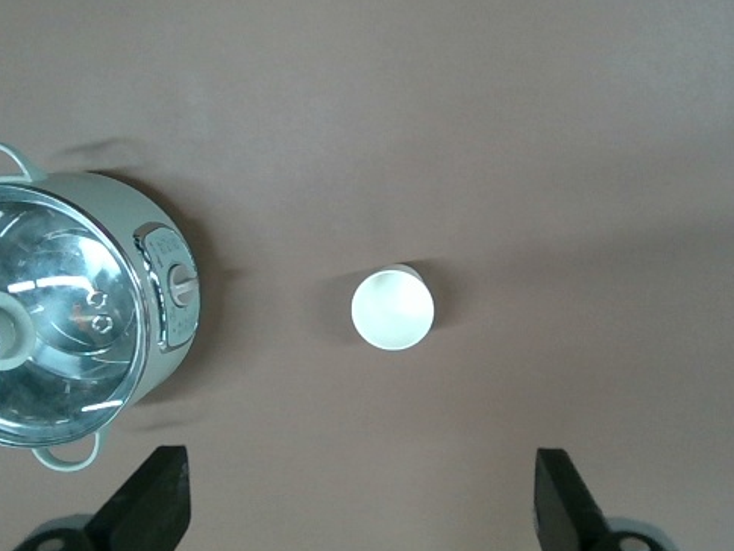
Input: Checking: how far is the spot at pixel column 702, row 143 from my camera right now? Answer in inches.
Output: 22.3 inches
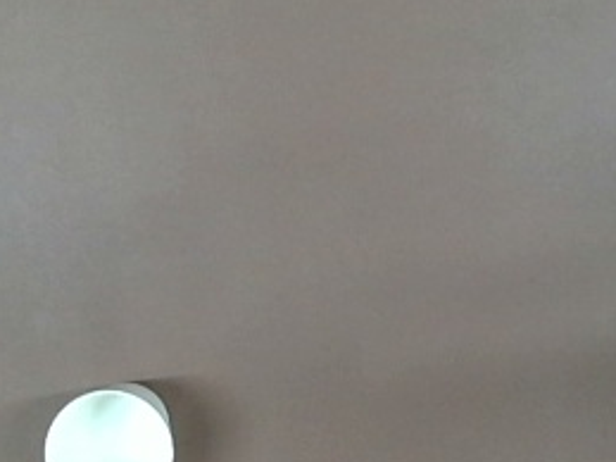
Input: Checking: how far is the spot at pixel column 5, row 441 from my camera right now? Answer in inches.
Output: 24.7 inches
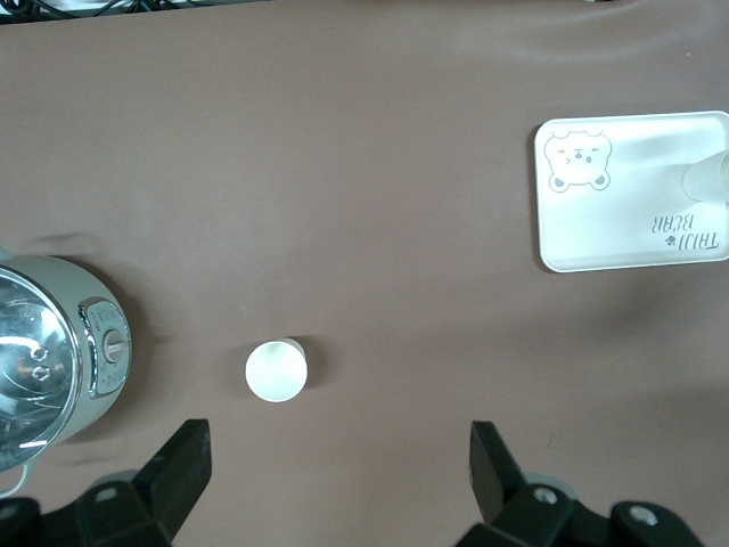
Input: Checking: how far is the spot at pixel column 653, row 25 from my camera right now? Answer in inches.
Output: 25.3 inches
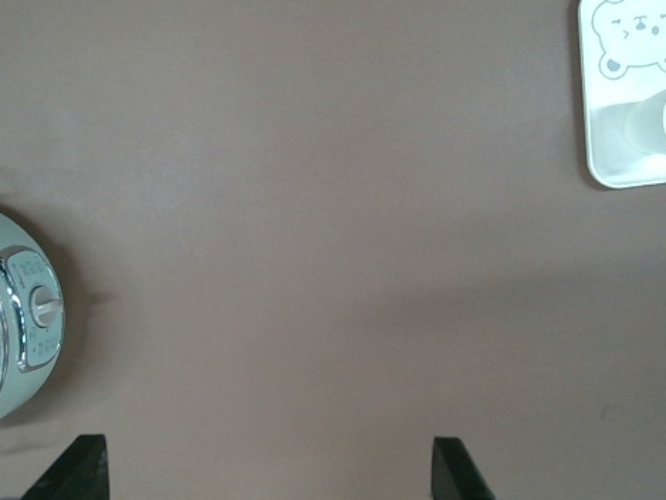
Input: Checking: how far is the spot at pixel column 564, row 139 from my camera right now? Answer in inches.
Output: 24.2 inches
